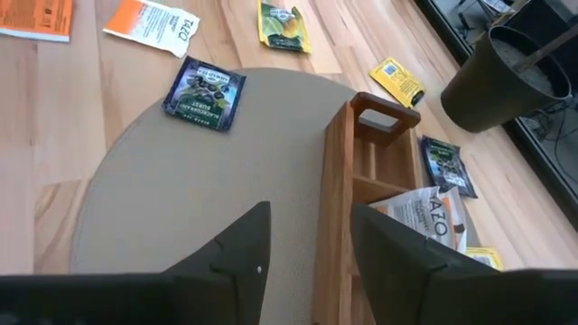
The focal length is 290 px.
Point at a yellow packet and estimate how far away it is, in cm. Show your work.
Pixel: (388, 73)
Edges: (379, 64), (418, 100)
Apparent span = sqrt((418 - 379)^2 + (100 - 64)^2) = 53 px
True span ≈ 7.4 cm
Distance from the camera = focal length * true span / apparent span = 290 * 7.4 / 53 = 40.5 cm
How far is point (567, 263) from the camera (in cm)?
35.1
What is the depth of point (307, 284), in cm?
23.7
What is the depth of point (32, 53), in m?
0.255
